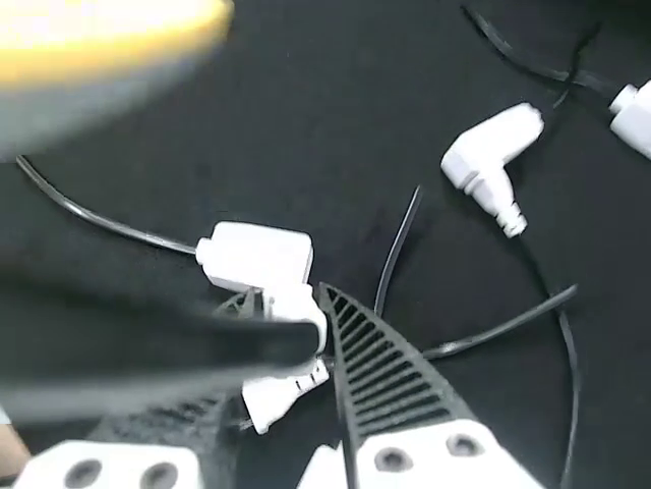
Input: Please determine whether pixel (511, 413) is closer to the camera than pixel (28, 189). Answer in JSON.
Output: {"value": true}
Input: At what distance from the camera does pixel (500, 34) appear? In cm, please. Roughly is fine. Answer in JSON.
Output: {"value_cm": 32}
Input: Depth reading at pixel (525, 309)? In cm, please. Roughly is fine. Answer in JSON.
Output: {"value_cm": 24}
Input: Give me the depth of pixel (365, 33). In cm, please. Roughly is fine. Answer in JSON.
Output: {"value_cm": 32}
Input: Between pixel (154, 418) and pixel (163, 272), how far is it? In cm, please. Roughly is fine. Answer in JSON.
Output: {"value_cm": 17}
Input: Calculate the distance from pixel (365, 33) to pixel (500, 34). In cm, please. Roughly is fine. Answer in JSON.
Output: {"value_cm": 9}
